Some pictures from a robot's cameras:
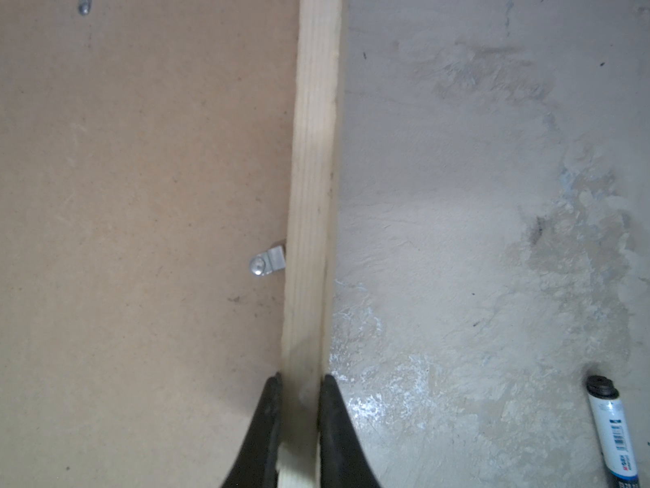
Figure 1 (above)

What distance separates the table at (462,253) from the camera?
22.3 centimetres
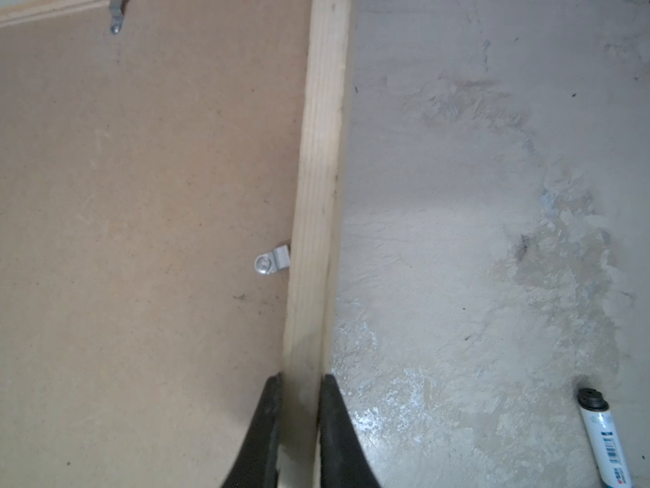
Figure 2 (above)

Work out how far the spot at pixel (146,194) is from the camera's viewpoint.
12.5 centimetres
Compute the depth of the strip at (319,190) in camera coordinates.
9.3 centimetres
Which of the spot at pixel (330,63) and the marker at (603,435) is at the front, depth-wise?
the spot at pixel (330,63)
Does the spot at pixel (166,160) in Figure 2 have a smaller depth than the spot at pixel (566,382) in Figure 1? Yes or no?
yes
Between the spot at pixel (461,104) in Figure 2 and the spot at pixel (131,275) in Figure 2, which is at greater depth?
the spot at pixel (461,104) in Figure 2
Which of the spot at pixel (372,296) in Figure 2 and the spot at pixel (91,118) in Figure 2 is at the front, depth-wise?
the spot at pixel (91,118) in Figure 2
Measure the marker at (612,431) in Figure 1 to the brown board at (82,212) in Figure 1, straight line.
42.2 centimetres
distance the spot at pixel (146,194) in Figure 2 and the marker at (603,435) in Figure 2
34.5 centimetres
